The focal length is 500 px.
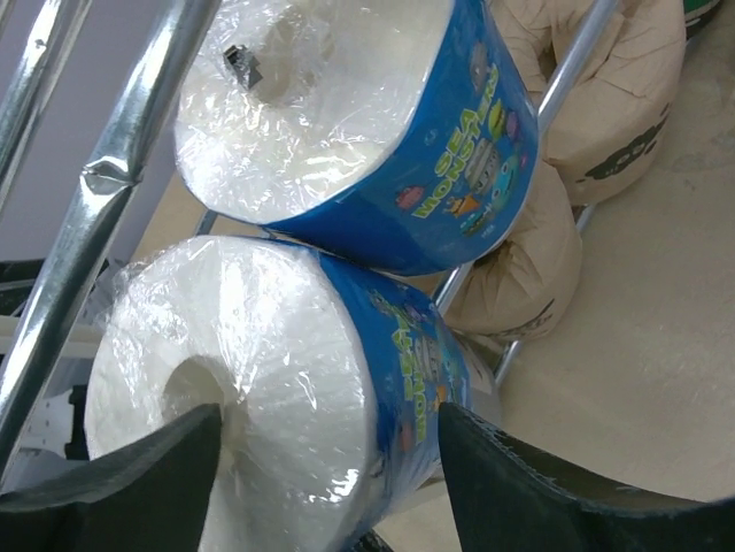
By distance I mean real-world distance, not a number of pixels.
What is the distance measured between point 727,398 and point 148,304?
347 millimetres

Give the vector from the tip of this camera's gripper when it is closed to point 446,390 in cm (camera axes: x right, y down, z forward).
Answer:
(4.0, 0.3, 3.4)

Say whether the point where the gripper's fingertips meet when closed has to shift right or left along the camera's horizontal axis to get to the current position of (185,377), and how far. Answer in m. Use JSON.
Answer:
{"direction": "left", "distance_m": 0.040}

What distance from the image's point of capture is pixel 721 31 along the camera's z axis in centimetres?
36.4

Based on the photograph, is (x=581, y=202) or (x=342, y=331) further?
(x=581, y=202)

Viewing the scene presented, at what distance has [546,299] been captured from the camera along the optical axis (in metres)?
0.277

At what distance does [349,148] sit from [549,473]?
0.303ft

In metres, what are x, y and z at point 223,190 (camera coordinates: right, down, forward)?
(-0.046, -0.027, 0.158)

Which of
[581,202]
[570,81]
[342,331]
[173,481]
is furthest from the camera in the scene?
[581,202]

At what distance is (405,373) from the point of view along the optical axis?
5.59 inches

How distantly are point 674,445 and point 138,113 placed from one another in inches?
14.46

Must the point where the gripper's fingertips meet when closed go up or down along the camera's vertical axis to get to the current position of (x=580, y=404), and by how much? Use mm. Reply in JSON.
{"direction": "down", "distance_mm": 54}

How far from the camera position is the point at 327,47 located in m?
0.144

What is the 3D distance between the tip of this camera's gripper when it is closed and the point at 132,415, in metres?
0.059

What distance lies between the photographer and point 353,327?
12.5 centimetres

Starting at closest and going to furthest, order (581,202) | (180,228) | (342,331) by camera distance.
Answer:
(342,331)
(581,202)
(180,228)

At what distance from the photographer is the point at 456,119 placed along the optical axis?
145mm

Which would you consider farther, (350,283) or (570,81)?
(570,81)

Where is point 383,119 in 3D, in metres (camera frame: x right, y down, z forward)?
(0.004, -0.042, 0.134)

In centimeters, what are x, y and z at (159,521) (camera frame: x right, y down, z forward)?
(-3.7, 4.4, 8.6)

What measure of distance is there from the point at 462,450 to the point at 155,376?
0.089 m

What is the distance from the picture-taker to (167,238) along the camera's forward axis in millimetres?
651

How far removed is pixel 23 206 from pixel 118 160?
611 millimetres

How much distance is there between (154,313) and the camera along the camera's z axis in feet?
0.482

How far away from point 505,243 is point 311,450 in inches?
7.00

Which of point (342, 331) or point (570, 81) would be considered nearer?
point (342, 331)

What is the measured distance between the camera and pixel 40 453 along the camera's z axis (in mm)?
448
